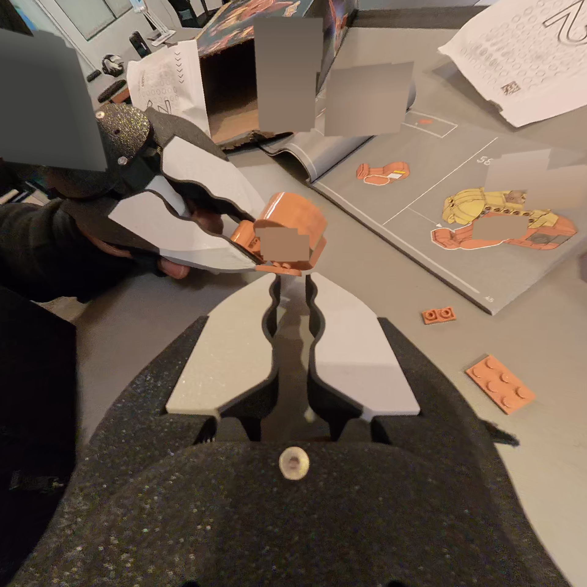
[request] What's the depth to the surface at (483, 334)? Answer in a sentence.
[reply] The z-distance from the camera to the surface at (483, 334) is 13.9cm.
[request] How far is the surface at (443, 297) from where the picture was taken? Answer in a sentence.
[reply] The range from the camera to the surface at (443, 297) is 15.6cm.
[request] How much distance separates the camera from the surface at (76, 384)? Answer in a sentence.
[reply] The surface at (76, 384) lies at roughly 23.7cm from the camera.
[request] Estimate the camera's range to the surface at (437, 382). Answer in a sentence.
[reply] The distance between the lens and the surface at (437, 382) is 7.1cm.
